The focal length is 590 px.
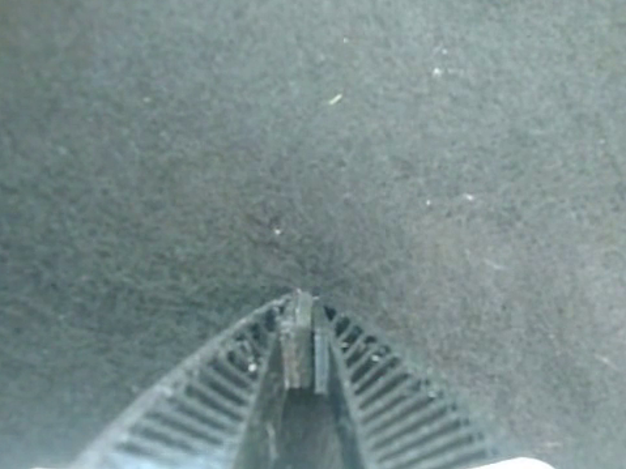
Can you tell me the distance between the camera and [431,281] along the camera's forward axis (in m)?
0.131

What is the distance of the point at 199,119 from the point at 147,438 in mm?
68

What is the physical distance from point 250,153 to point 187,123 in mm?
15

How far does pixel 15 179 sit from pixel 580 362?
132 mm

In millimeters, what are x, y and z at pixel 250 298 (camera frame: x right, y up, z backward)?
(-14, -14, -134)

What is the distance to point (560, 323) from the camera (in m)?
0.129

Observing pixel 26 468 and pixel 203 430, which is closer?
pixel 203 430

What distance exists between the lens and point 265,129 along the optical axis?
0.131 meters

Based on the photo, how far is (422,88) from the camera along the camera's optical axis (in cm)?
12.9

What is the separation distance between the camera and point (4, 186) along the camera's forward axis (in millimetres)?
136

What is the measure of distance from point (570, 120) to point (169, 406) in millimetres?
101

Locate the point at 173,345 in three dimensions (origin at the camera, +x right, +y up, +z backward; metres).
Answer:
(-0.031, -0.025, -0.135)

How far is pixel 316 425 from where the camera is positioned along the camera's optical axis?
13.3cm

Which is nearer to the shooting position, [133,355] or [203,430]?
[203,430]

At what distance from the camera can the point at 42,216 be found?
0.445ft

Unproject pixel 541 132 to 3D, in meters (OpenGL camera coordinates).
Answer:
(0.051, 0.023, -0.128)

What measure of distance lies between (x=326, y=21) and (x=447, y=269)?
0.061m

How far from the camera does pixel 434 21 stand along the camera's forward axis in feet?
0.419

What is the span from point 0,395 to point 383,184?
3.82 inches

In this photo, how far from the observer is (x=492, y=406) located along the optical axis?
131 mm
